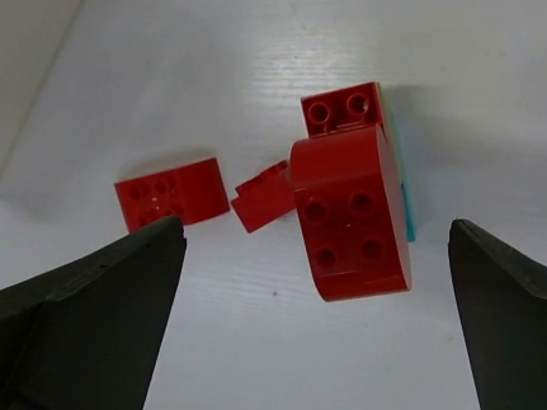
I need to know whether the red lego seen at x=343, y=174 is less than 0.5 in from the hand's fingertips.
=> no
